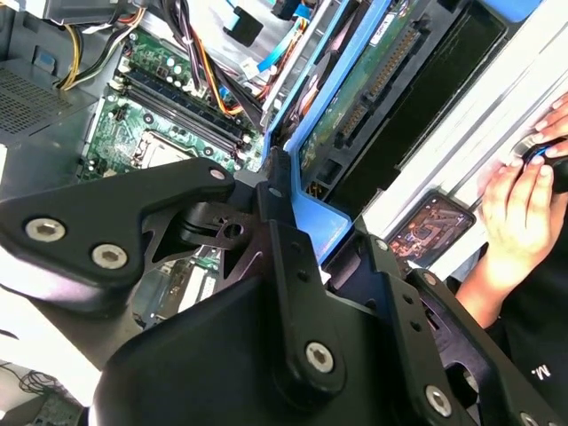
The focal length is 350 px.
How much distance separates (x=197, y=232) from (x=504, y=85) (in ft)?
1.370

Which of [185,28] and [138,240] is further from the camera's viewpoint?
[185,28]

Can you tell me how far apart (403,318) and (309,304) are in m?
0.027

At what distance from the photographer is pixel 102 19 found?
278mm

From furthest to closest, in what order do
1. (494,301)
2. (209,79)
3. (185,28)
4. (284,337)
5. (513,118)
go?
(494,301)
(513,118)
(209,79)
(185,28)
(284,337)

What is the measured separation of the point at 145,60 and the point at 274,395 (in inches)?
15.14

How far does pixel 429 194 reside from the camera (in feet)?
1.473

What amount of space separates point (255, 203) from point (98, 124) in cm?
36.9

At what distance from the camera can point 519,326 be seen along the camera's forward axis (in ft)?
1.693

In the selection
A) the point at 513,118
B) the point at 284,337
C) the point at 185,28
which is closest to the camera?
the point at 284,337

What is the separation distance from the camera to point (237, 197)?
110 millimetres

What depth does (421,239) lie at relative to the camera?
1.564 feet

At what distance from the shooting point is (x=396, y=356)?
76mm

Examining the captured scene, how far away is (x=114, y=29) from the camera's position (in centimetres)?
35.0

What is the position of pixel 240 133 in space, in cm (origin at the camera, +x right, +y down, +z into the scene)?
(-4.7, -8.5, 38.5)

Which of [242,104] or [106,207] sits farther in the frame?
[242,104]

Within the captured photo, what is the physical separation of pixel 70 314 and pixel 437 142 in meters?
0.436

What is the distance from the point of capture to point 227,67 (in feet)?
1.239

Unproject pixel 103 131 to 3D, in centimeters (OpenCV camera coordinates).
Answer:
(-20.9, -9.2, 40.6)

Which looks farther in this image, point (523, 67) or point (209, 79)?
point (523, 67)

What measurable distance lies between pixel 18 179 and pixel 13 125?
4.8 centimetres

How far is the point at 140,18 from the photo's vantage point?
1.089 feet

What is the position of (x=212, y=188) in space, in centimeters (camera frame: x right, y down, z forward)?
(-2.0, -0.6, 9.9)
